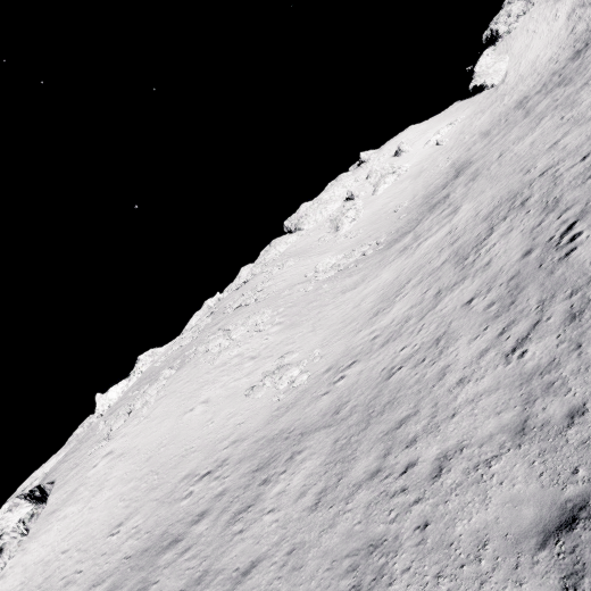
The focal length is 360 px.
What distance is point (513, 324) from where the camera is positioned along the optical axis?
1202 cm

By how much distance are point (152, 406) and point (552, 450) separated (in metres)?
29.7

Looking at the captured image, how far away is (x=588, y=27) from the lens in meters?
60.2

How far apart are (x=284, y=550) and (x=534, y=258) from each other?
13796 millimetres

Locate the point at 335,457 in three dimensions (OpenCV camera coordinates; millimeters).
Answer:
(1400, 5594, 12764)

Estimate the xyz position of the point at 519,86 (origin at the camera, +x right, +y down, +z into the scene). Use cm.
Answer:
(4193, -3899, 6619)

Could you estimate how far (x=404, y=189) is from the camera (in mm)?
62916

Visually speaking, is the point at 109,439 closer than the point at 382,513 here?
No

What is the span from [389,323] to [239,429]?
1012 centimetres

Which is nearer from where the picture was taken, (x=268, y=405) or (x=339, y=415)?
(x=339, y=415)

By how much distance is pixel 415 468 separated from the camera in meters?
9.64

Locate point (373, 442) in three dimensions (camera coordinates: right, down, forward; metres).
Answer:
(2.54, 4.78, 11.97)

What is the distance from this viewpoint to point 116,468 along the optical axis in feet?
82.3

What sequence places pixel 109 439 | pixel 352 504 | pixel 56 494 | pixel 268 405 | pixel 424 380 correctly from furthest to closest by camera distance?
pixel 109 439, pixel 56 494, pixel 268 405, pixel 424 380, pixel 352 504

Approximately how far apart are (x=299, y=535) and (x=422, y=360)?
24.5 feet

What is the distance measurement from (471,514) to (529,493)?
3.89 feet

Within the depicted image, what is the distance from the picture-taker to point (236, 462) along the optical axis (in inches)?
680

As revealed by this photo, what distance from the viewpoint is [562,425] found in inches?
302

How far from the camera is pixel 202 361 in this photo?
3278 cm

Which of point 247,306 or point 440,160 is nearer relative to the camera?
point 247,306

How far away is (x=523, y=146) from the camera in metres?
33.1

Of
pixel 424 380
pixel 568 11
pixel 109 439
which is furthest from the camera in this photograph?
pixel 568 11

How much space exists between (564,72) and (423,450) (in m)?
61.6
